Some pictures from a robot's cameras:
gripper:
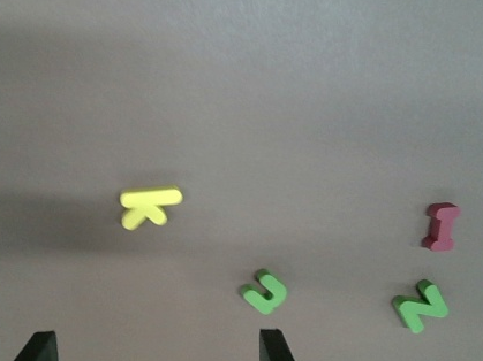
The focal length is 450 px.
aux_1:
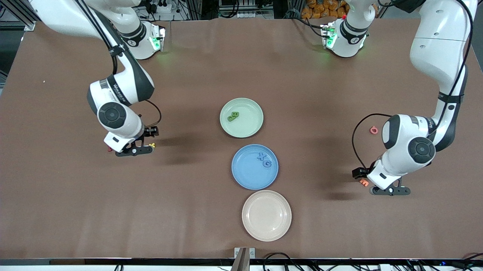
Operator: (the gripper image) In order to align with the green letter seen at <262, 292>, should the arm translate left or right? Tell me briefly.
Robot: Confirmed: right.
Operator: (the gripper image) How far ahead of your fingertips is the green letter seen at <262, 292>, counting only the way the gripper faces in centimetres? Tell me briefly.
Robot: Around 12.3 centimeters forward.
